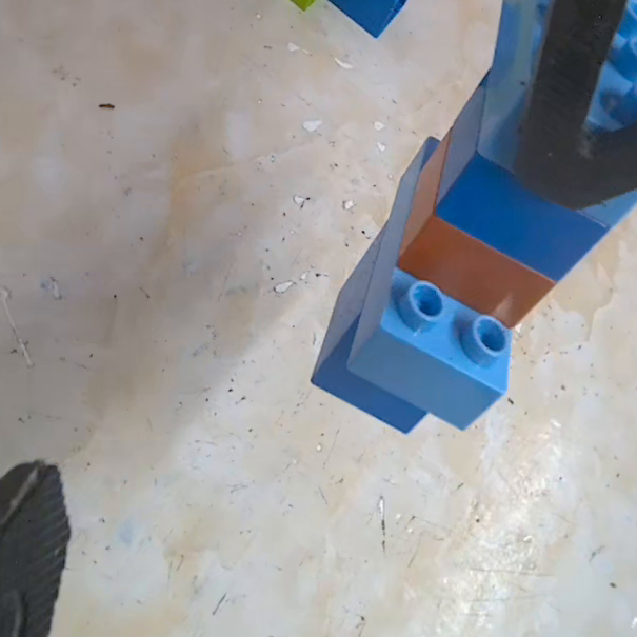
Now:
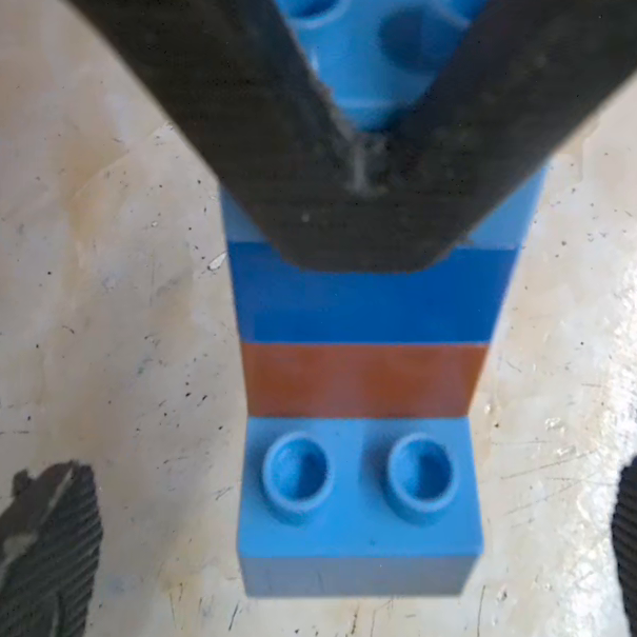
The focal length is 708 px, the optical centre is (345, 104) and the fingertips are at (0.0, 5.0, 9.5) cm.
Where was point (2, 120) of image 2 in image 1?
[137, 95]
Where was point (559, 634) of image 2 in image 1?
out of view
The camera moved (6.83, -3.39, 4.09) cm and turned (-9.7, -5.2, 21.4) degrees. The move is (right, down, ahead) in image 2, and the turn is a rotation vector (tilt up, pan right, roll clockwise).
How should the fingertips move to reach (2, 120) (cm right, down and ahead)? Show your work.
Same point in image 1: (137, 95)
Lens distortion: small
With the camera's turn undone = (137, 95) rotated by (9.7, 5.2, -21.4) degrees = (191, 42)
Parallax in x = 191 - 2 = 189 px
Pixels from centre = 191 - 345 = -154 px
Depth = (focal length * move right - pixels from centre * move ahead) / parallax = (708 * 6.83 - (-154) * 4.09) / 189 = (4835.64 - (-629.86)) / 189 = 5465.5 / 189 = 28.9 cm
Right of the camera = (x - centre x) * depth / focal length = (2 - 345) * 28.9 / 708 = -14.0 cm
Down from the camera = (y - centre y) * depth / focal length = (120 - 104) * 28.9 / 708 = 0.7 cm
Offset = (right, down, depth) - fingertips = (-14.0, 0.7, 28.9) - (0.0, 5.0, 9.5) = (-14.0, -4.3, 19.4) cm
If I closed now, would that point be between the fingertips? no
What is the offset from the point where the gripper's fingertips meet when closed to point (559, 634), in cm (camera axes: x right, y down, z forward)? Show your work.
Same point in image 1: out of view, so can't triangulate
Depth: about 22.5 cm
Right of the camera: about 6.8 cm
Down from the camera: about 15.8 cm
Offset = (right, down, depth) - fingertips = (6.8, 15.8, 22.5) - (0.0, 5.0, 9.5) = (6.8, 10.8, 13.0) cm
If I closed now, would that point be between the fingertips? no
